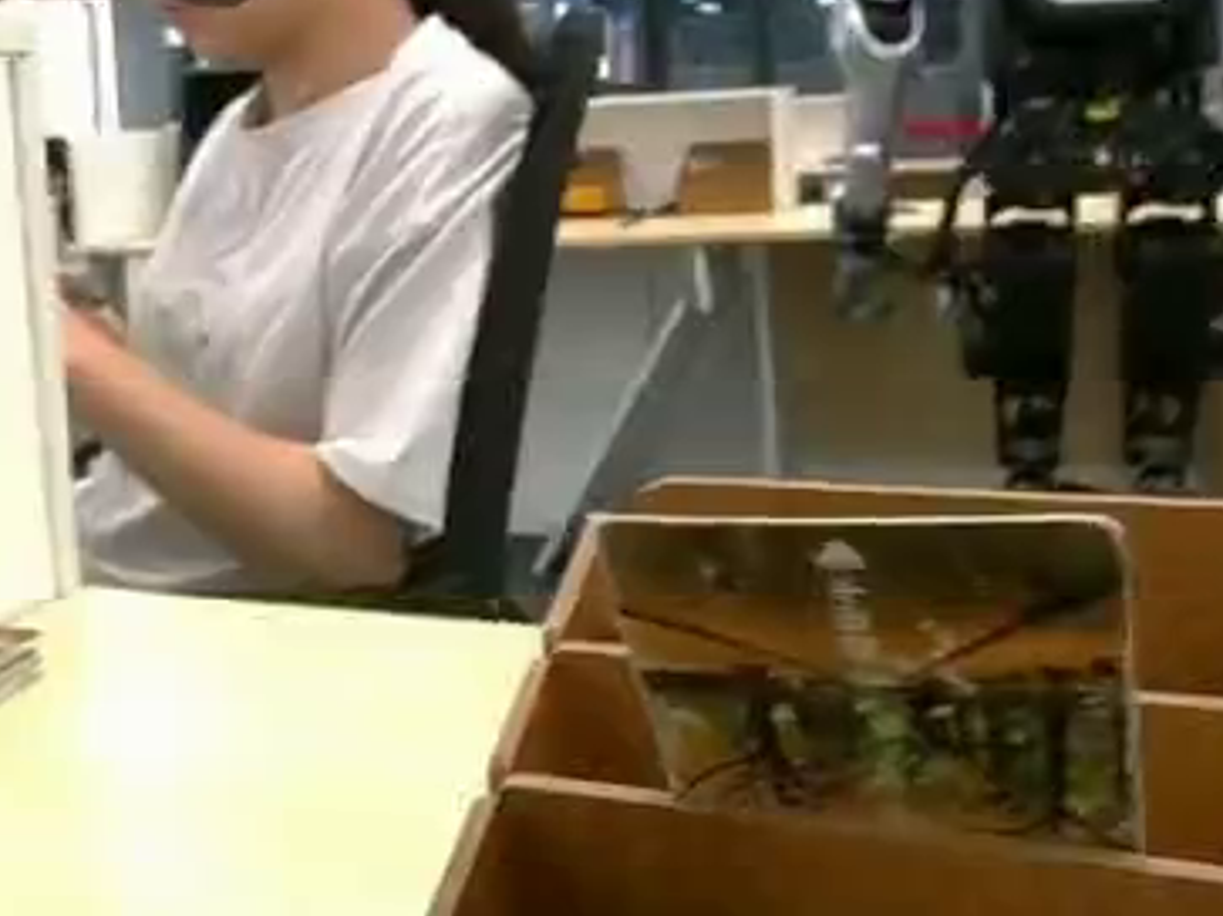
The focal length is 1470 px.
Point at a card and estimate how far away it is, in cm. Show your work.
Location: (877, 661)
Edges: (646, 685), (1131, 681)
Size in pixels = √((1131 − 646)² + (685 − 681)²) = 485 px
Actual size ≈ 5.1 cm
Distance from the camera = focal length × actual size ÷ size in pixels = 1470 × 5.1 ÷ 485 = 15.5 cm
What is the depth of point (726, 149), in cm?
284.4
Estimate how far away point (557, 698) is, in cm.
20.6
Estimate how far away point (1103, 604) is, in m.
0.143
